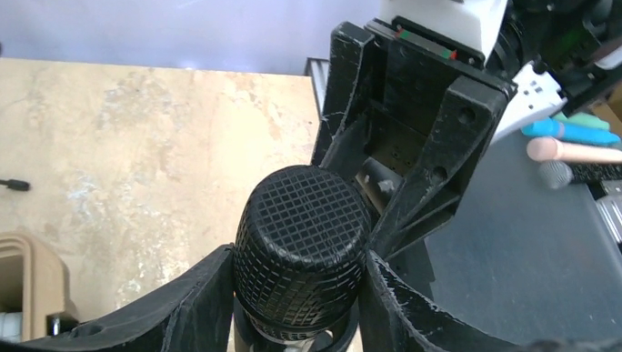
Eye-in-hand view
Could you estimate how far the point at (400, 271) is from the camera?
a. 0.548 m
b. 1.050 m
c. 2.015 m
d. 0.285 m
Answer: a.
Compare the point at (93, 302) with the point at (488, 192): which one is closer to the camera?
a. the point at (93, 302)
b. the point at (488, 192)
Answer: a.
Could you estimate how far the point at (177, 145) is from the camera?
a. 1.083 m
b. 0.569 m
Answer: b.
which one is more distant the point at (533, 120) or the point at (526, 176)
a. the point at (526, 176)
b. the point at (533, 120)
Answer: a.
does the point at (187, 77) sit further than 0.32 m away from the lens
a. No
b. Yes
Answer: b.
